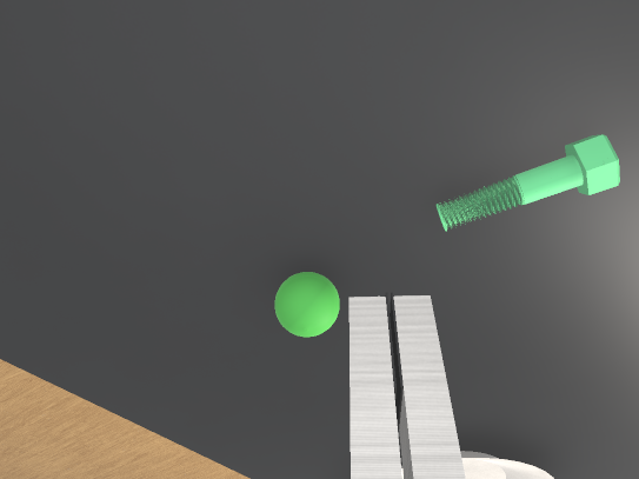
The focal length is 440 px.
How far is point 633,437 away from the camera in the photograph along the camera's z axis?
296 mm

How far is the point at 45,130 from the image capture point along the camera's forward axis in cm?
16.5

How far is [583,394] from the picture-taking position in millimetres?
263

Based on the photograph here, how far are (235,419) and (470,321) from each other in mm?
166

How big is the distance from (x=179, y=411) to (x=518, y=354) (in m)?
0.211

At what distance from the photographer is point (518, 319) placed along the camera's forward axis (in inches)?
8.70

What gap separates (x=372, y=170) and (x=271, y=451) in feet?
0.785

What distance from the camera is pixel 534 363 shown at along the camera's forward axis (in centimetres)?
24.4

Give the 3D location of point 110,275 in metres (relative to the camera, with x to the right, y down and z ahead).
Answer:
(-0.096, 0.017, 0.210)

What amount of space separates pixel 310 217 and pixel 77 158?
9.0 centimetres

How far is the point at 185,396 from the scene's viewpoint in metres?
0.273

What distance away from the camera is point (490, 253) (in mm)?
194

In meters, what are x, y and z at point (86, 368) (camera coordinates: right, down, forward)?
(-0.131, 0.074, 0.257)

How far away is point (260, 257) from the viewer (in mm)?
200

